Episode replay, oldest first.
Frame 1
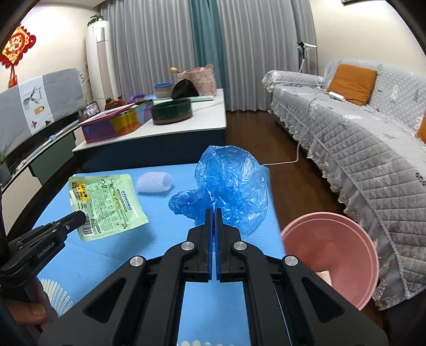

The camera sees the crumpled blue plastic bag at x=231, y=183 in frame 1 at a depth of 14.7 centimetres.
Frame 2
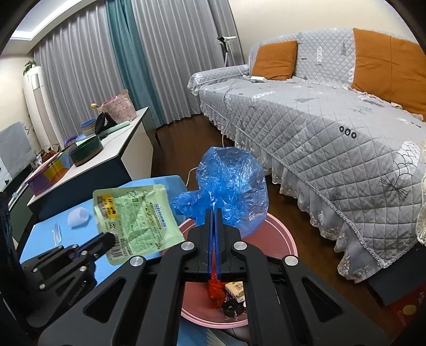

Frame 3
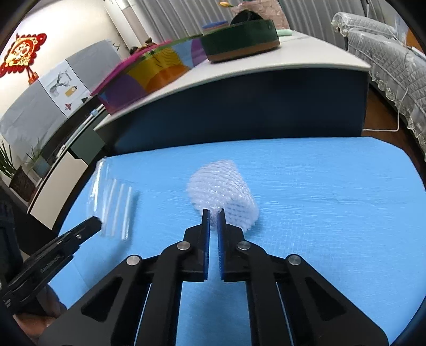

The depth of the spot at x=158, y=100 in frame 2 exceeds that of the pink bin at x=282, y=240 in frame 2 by 168.6 centimetres.
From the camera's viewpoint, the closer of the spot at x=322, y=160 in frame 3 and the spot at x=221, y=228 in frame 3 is the spot at x=221, y=228 in frame 3.
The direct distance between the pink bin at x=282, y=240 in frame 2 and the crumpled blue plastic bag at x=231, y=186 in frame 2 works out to 20.2 centimetres.
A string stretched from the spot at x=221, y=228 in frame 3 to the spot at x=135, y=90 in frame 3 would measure 30.3 centimetres.
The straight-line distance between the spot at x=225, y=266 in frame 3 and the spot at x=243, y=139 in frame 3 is 19.3 centimetres.
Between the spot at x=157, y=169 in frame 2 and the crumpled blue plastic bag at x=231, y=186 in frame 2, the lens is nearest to the crumpled blue plastic bag at x=231, y=186 in frame 2.
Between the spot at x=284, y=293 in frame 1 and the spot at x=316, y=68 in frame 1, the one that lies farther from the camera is the spot at x=316, y=68 in frame 1.
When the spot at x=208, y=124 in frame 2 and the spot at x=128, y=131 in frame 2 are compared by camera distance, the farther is the spot at x=208, y=124 in frame 2.
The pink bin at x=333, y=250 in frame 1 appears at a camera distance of 30.0 centimetres.
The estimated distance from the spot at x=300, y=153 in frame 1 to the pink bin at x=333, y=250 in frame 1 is 91.0 centimetres.
